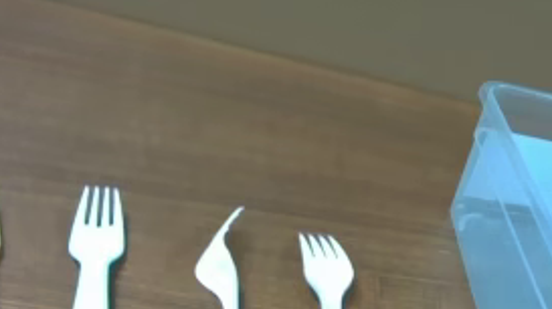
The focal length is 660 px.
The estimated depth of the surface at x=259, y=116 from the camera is 0.524m.
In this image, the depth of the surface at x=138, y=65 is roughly 0.553m.
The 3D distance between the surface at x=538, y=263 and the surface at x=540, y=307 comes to 0.021m.
